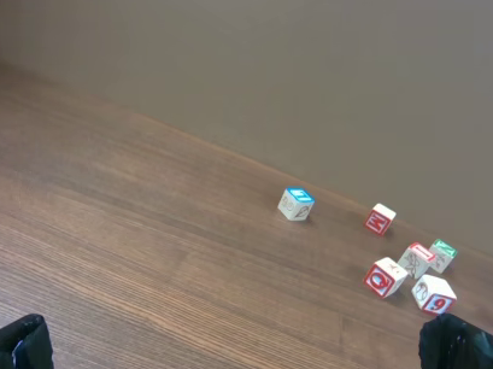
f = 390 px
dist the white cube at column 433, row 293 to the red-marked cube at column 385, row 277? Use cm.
About 5.5 cm apart.

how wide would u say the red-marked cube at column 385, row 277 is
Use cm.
It measures about 3.3 cm.

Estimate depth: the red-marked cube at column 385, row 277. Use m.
Depth: 0.425 m.

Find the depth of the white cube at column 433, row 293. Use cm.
The camera is 42.3 cm from the white cube at column 433, row 293.

